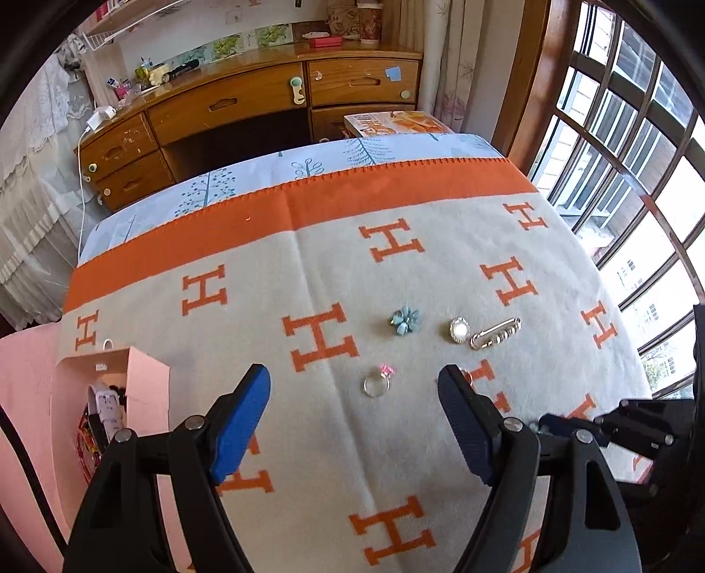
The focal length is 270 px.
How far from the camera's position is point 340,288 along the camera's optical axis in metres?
0.213

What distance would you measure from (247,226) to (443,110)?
806mm

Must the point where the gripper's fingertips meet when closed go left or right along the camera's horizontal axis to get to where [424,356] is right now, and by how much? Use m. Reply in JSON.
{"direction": "right", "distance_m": 0.052}

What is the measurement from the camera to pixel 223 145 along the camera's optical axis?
736mm

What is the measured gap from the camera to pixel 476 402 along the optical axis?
83mm

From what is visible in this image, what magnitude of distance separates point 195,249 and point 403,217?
20.9 centimetres

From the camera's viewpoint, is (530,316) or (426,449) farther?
(530,316)

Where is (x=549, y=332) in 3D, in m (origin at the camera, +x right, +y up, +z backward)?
(0.173, -0.029, -0.189)

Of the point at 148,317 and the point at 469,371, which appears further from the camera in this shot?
the point at 148,317

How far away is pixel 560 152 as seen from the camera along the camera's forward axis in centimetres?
57.1

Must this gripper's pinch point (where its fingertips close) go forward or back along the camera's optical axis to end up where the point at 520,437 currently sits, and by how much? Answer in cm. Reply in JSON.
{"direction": "back", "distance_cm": 6.8}

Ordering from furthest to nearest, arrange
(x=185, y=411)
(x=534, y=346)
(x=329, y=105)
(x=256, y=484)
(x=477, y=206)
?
(x=329, y=105) > (x=477, y=206) > (x=534, y=346) > (x=185, y=411) > (x=256, y=484)

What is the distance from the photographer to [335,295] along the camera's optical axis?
0.210 meters

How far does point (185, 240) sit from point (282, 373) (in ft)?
0.599

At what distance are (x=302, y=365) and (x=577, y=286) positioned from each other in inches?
11.04

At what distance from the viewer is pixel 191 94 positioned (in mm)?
505

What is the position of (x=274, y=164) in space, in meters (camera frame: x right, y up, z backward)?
(-0.098, 0.172, -0.308)

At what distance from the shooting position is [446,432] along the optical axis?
157 millimetres

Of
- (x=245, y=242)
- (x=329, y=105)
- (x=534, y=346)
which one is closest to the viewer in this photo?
(x=534, y=346)

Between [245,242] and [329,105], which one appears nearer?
[245,242]

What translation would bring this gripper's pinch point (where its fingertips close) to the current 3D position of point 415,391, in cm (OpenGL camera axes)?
(4.4, -2.8, -4.2)

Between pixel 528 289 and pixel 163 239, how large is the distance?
0.380 m

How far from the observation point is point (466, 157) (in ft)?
1.039

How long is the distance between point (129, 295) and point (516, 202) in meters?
0.451

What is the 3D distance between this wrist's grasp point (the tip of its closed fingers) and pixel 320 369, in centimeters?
5.7

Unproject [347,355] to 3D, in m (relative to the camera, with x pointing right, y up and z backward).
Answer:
(-0.002, -0.039, -0.187)

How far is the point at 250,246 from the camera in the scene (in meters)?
0.237
